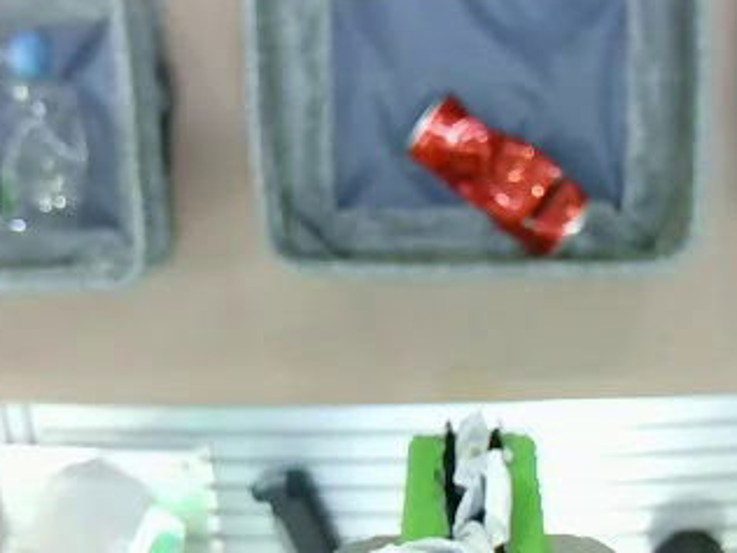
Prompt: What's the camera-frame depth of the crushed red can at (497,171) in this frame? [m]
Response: 0.555 meters

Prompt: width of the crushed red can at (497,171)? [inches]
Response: 2.2 inches

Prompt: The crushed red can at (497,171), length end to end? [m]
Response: 0.126 meters

